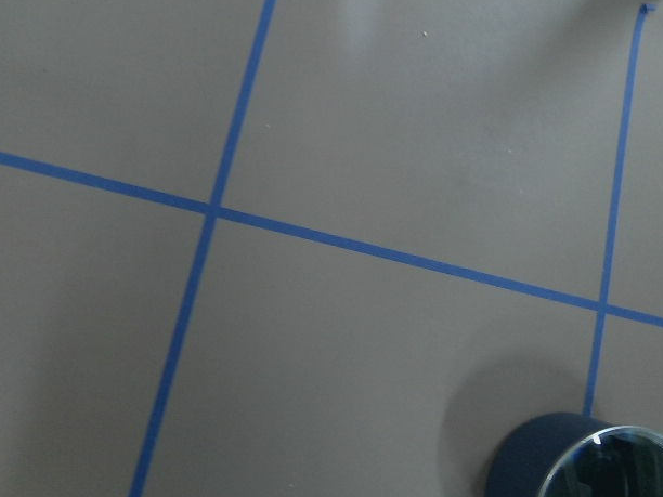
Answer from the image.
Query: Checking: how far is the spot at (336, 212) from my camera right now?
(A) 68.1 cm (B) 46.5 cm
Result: B
